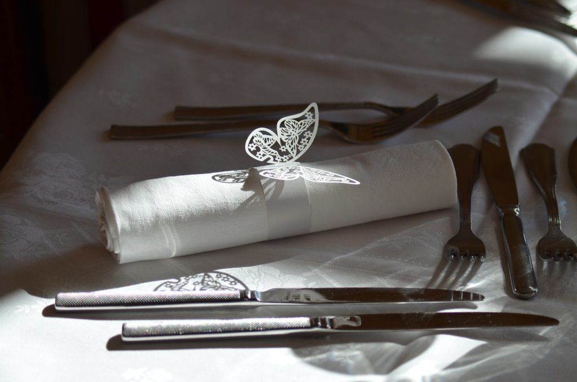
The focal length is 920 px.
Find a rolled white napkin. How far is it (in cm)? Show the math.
Location: (263, 207)
Opposite edges: (101, 230), (453, 175)
Span in pixels = √((453 - 101)² + (230 - 175)²) = 356 px
Physical span ≈ 19.8 cm
Depth = focal length × physical span / span in pixels = 920 × 19.8 / 356 = 51.2 cm
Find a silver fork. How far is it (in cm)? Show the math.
Location: (250, 124)
Opposite edges: (112, 134), (437, 103)
Span in pixels = √((437 - 112)² + (134 - 103)²) = 326 px
Physical span ≈ 21.9 cm
Depth = focal length × physical span / span in pixels = 920 × 21.9 / 326 = 61.8 cm
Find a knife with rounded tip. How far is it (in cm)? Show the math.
Location: (322, 325)
Opposite edges: (121, 336), (554, 318)
Span in pixels = √((554 - 121)² + (336 - 318)²) = 433 px
Physical span ≈ 21.2 cm
Depth = focal length × physical span / span in pixels = 920 × 21.2 / 433 = 45.0 cm
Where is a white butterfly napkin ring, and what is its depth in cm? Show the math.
Location: (291, 148)
Opposite edges: (254, 129), (359, 183)
Span in pixels = √((359 - 254)² + (183 - 129)²) = 118 px
Physical span ≈ 6.8 cm
Depth = focal length × physical span / span in pixels = 920 × 6.8 / 118 = 53.0 cm
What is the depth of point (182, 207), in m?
0.501
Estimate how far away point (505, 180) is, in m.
0.566
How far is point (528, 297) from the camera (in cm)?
47.9
